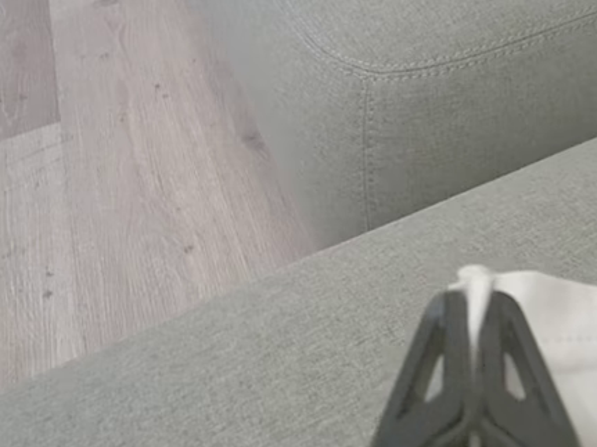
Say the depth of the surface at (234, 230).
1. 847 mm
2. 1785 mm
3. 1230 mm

1

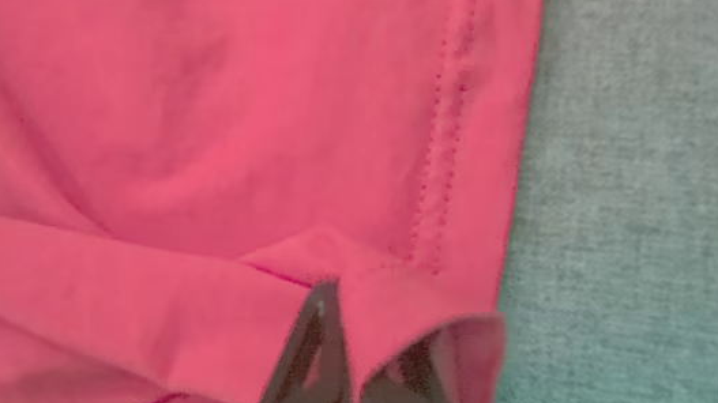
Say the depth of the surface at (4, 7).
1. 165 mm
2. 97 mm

1

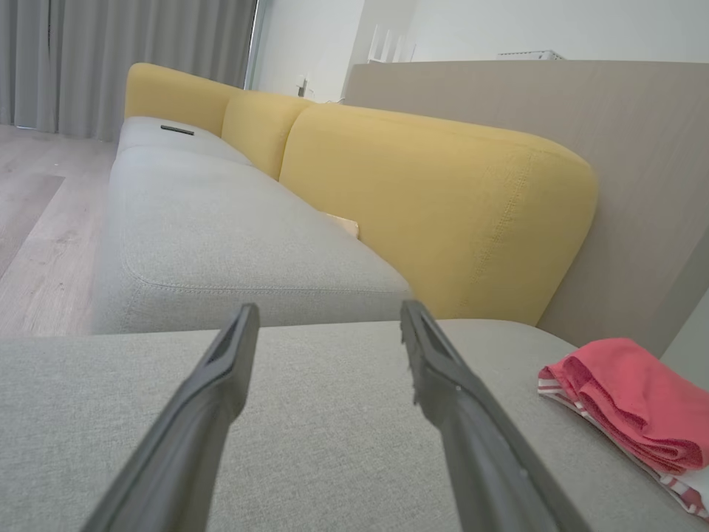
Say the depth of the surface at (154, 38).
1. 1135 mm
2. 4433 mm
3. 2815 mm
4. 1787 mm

3

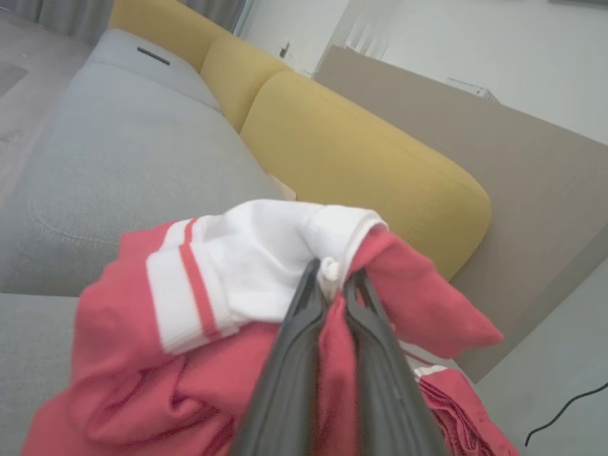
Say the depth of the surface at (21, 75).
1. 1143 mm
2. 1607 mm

2

